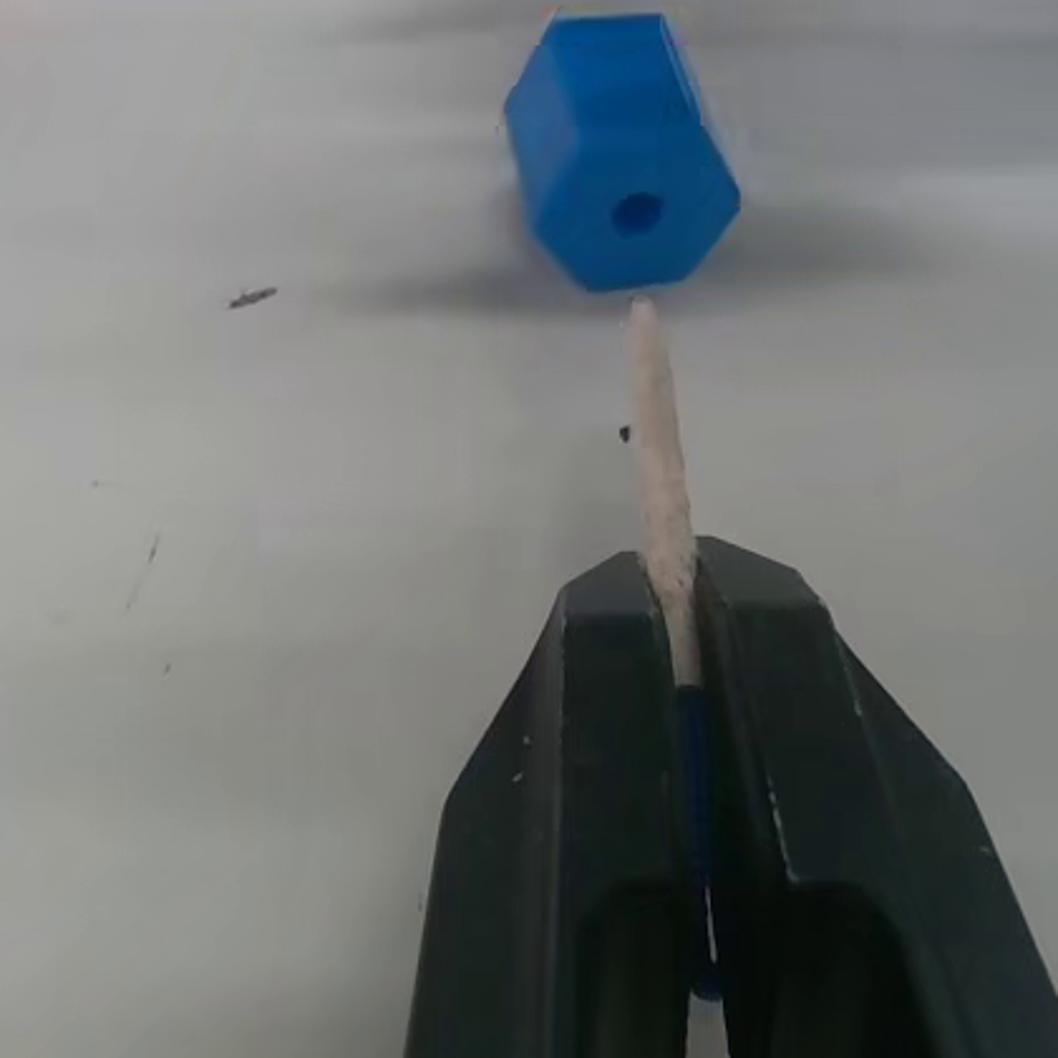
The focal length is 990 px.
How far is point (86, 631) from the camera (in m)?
0.123
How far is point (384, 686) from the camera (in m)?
0.116
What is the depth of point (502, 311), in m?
0.150
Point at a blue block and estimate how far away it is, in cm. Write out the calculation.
Location: (620, 149)
Opposite edges: (552, 19), (665, 283)
Apparent size = sqrt((665 - 552)^2 + (283 - 19)^2) = 287 px
Actual size: about 4.2 cm
Distance = focal length * actual size / apparent size = 990 * 4.2 / 287 = 14.5 cm
